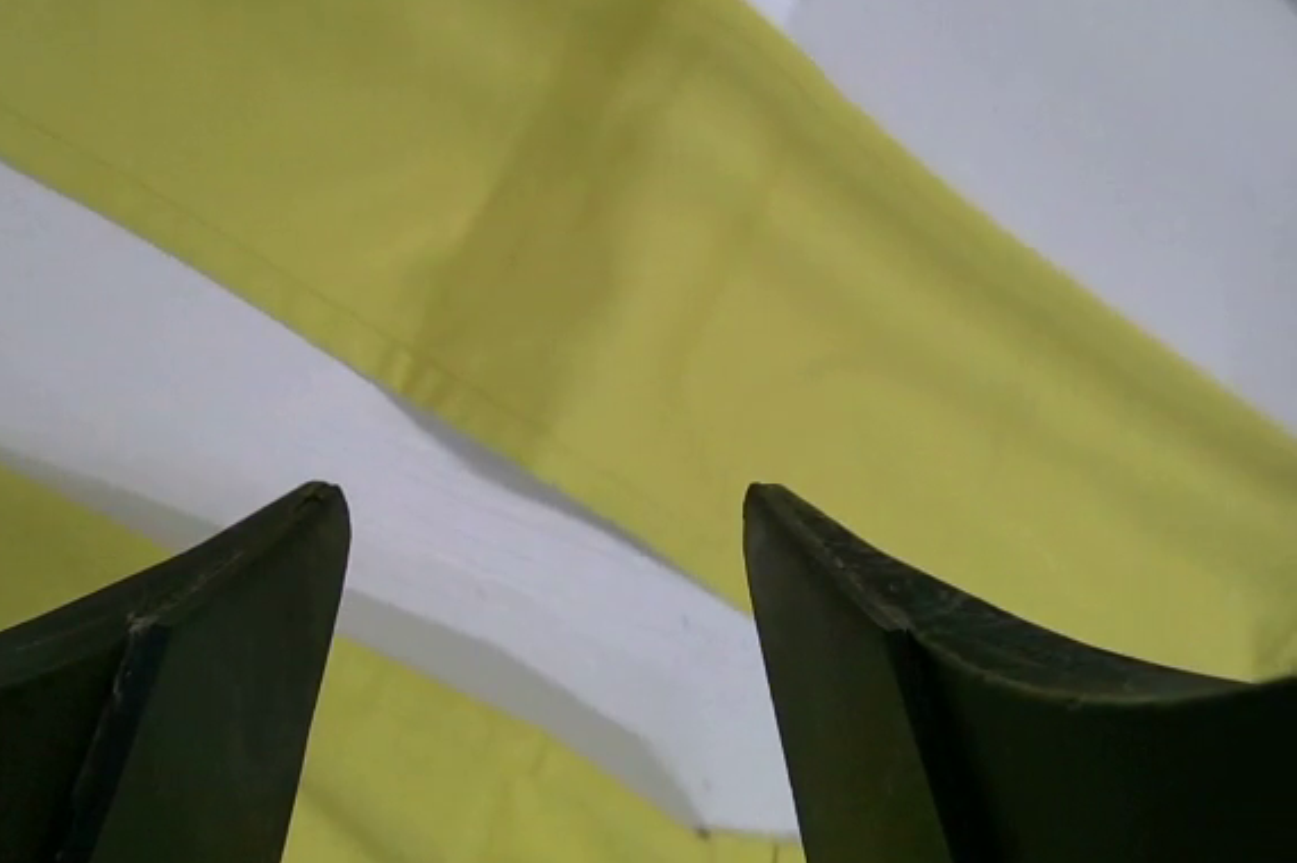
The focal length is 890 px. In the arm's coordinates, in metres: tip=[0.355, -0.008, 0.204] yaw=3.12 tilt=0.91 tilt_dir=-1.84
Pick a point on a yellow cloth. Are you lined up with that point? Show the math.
Yellow cloth: at (446, 818)
Spot straight below the gripper: (406, 442)
Error right in the picture ≈ 0.014 m
Error up in the picture ≈ -0.148 m
Picture right, in the arm's axes = (cos(yaw), sin(yaw)) = (cos(3.12), sin(3.12)) = (-1.000, 0.022)
Picture up, in the arm's axes = (-sin(yaw), cos(yaw)) = (-0.022, -1.000)
Move = error right × picture right + error up × picture up = 0.014 × (-1.000, 0.022) + (-0.148) × (-0.022, -1.000) = (-0.011, 0.148) m
Target = tip + move = (0.355, -0.008) + (-0.011, 0.148) = (0.344, 0.140) m
Length of the move = √((-0.011)² + 0.148²) = 0.148 m
Lined up (within 0.02 m)? 0.148 ≥ 0.02, so no
